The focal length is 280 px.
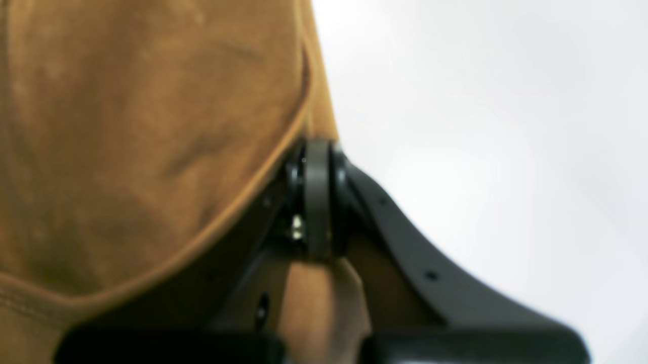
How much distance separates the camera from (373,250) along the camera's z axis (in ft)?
0.241

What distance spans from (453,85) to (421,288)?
0.317ft

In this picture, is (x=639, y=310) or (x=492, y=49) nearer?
(x=492, y=49)

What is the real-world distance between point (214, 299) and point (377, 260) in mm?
40

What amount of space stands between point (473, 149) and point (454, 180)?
16 millimetres

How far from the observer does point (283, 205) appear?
0.275 ft

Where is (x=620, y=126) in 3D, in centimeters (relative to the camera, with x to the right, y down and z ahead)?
(14.6, -2.8, 13.5)

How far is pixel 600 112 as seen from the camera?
0.132 metres

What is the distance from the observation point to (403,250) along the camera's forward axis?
6.4 cm

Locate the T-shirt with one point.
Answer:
[141,141]

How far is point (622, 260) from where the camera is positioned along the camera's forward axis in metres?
0.154

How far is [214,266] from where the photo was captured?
6.0 centimetres

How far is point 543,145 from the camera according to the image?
0.429 feet

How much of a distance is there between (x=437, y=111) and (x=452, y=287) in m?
0.087

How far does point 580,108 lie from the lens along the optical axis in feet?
0.425

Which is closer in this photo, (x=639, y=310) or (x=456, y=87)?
(x=456, y=87)

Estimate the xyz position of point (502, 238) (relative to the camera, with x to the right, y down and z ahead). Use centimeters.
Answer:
(8.9, 2.8, 13.9)
